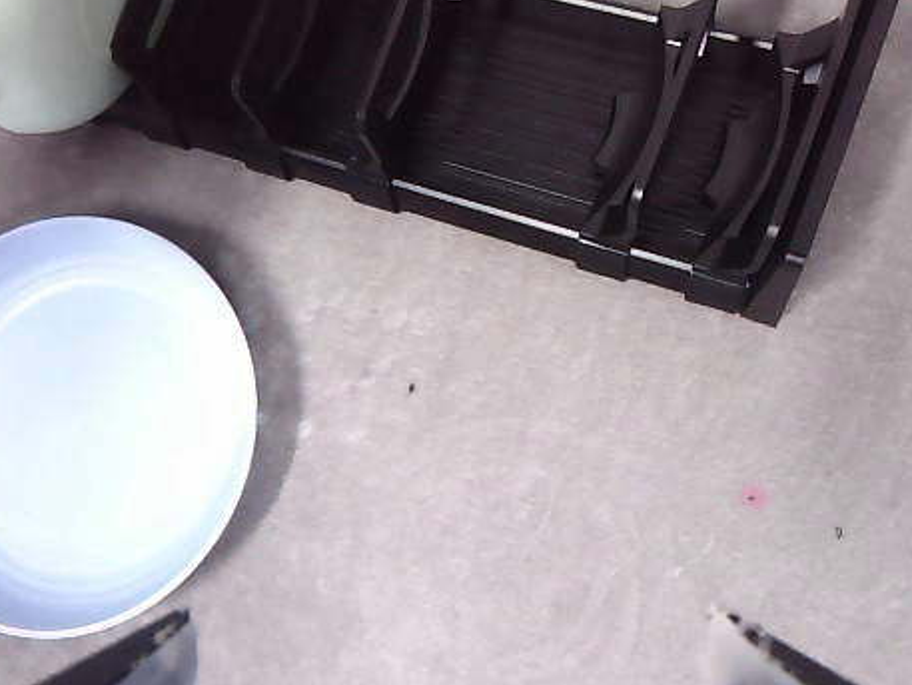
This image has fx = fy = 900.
(1) In the wrist-mounted camera's picture, how far above or below the tool's aim does the rack near column 517, row 102 appear, in centimetres?
Solution: up 7.6 cm
(2) How far the fingers are from the blue plate near column 64, row 426, in centimetres?
Solution: ~37.8 cm
(3) so is the rack near column 517, row 102 left of the tool tip or what
(yes/no)
Solution: no
